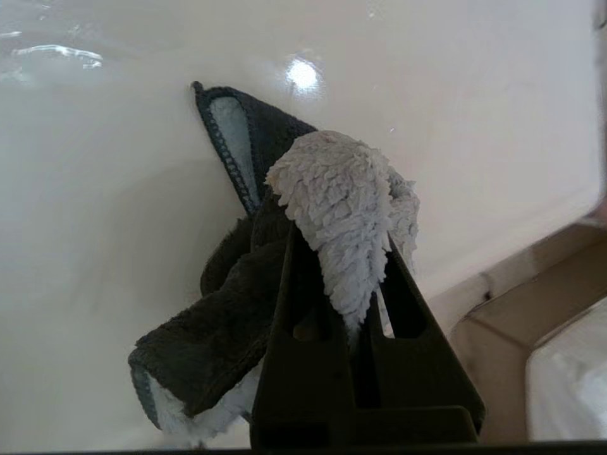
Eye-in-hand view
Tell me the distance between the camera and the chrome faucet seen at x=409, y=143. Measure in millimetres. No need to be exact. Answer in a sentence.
I don't see the chrome faucet anywhere in the frame.
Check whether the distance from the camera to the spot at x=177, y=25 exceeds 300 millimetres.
no
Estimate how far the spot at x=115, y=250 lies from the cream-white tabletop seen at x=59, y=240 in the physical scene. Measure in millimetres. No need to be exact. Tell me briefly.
~20 millimetres
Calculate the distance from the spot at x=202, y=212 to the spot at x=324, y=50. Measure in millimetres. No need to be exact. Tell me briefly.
approx 89 millimetres
